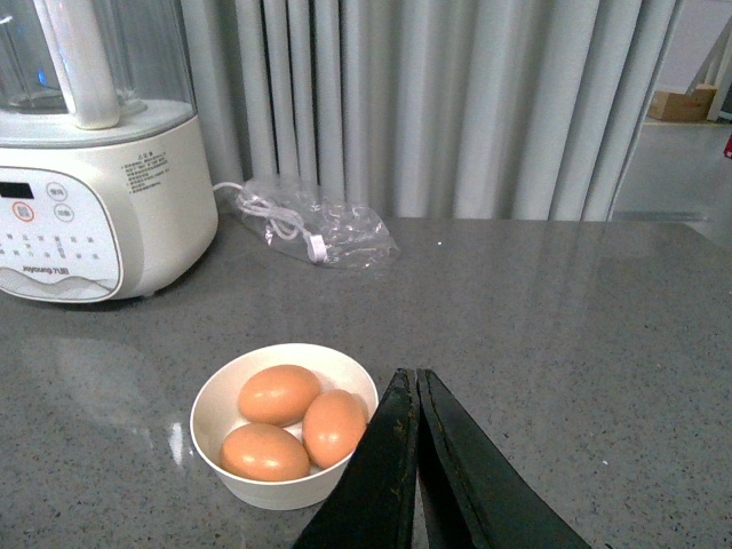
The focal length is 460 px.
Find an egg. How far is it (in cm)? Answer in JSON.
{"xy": [276, 397], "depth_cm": 30.8}
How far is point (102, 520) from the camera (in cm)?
26.9
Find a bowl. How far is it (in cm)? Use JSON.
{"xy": [214, 414], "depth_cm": 30.4}
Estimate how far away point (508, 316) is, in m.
0.458
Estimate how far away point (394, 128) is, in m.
0.640
